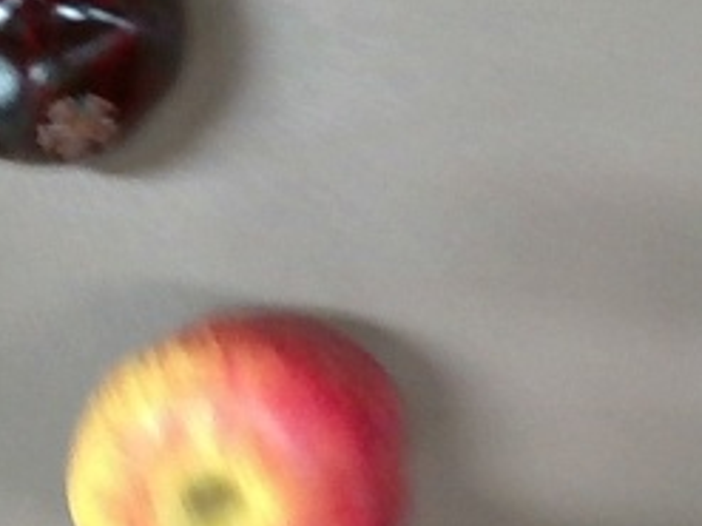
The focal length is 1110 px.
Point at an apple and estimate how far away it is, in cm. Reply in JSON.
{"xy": [237, 450], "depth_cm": 21.4}
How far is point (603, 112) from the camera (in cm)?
26.2
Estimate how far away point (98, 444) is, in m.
0.217
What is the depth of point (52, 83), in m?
0.223
